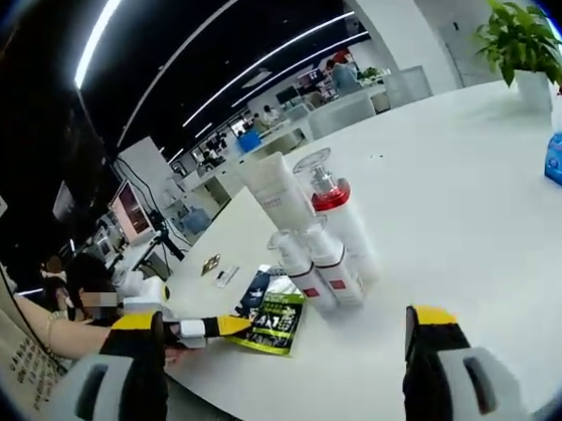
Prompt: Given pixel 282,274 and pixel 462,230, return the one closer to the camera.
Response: Pixel 462,230.

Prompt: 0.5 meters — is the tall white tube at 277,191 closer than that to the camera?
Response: Yes.

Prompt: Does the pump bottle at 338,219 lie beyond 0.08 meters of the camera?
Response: Yes.

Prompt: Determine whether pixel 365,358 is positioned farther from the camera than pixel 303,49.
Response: No.

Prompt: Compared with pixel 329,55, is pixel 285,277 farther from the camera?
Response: No.

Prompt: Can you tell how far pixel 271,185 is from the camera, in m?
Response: About 0.216 meters.

